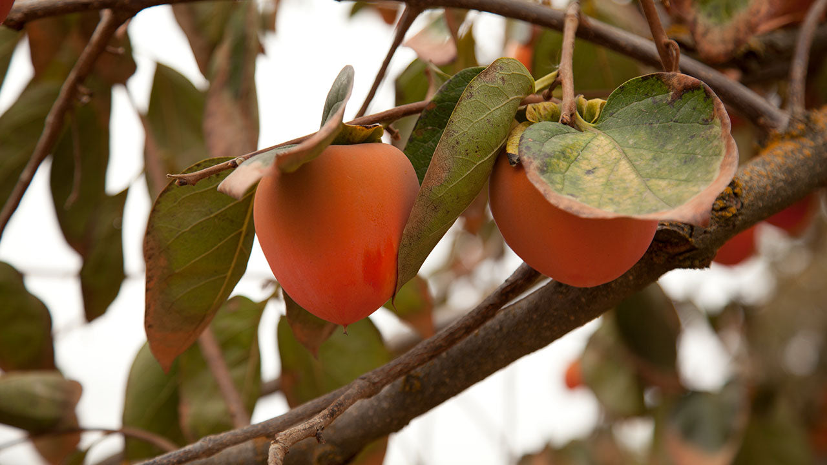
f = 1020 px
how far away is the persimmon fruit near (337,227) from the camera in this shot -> Around 40.6 cm.
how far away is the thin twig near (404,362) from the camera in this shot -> Around 46.4 cm.
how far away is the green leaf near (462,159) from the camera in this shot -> Around 40.1 cm.
